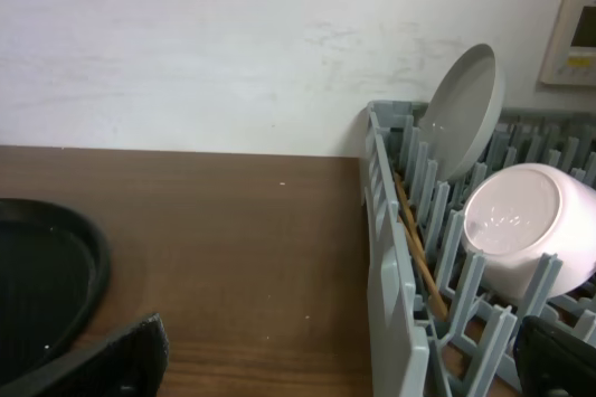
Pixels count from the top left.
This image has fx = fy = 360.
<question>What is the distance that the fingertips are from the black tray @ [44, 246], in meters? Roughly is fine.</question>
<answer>That's about 0.42 m.</answer>
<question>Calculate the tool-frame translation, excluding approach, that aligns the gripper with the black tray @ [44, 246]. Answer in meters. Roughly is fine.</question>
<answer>It's 0.31 m to the left and 0.13 m down.</answer>
